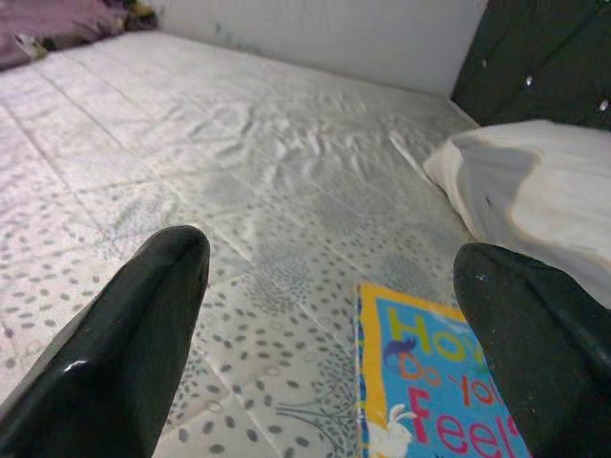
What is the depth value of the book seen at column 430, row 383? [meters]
Somewhere near 0.316 m.
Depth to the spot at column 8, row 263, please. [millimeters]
Looks like 327 mm.
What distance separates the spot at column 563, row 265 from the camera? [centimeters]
It's roughly 36.6 cm from the lens.
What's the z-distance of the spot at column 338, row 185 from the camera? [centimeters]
Approximately 61.0 cm.
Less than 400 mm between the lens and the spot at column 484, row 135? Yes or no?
no
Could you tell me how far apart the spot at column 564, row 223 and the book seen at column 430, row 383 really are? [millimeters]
Best guess: 217 mm.
